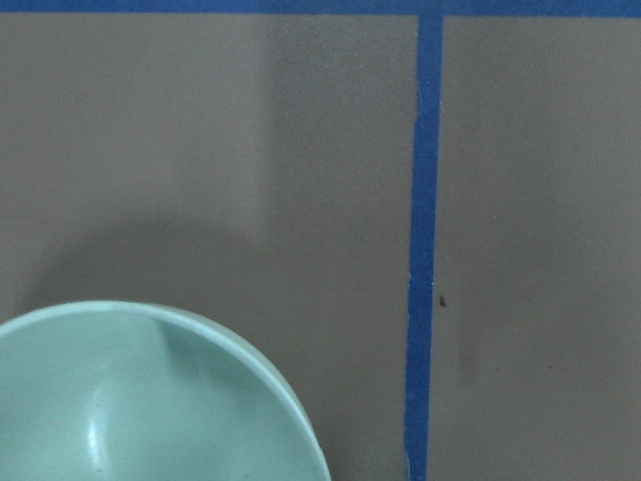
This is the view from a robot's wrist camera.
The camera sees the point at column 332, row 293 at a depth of 18.9 cm.
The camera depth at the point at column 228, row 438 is 18.5 cm.
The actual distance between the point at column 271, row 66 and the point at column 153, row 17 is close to 5.2 cm.
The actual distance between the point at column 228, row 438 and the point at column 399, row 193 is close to 12.0 cm.
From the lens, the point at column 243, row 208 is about 18.8 cm away.
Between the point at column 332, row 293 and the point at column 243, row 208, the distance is 5.0 cm.
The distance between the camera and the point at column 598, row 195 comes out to 18.4 cm.
